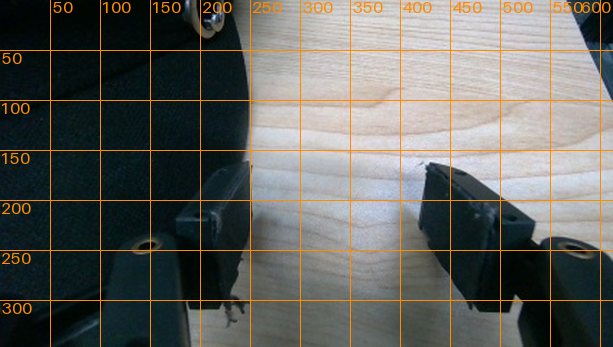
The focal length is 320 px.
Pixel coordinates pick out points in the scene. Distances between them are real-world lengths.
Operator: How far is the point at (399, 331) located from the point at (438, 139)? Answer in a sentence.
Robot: The distance separating the point at (399, 331) and the point at (438, 139) is roughly 2.9in.
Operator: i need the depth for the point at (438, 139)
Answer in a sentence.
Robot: In camera coordinates, the point at (438, 139) has a depth of 5.0in.
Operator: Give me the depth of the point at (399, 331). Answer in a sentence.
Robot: The depth of the point at (399, 331) is 3.7in.
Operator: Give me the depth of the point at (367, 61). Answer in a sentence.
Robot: The camera is separated from the point at (367, 61) by 5.9in.
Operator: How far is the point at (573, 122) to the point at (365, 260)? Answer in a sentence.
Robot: The distance from the point at (573, 122) to the point at (365, 260) is 4.3in.
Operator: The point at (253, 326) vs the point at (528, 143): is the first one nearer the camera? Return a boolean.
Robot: true
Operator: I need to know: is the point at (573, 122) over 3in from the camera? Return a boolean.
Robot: true
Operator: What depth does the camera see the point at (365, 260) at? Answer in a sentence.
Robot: The point at (365, 260) lies at roughly 4.1in from the camera.
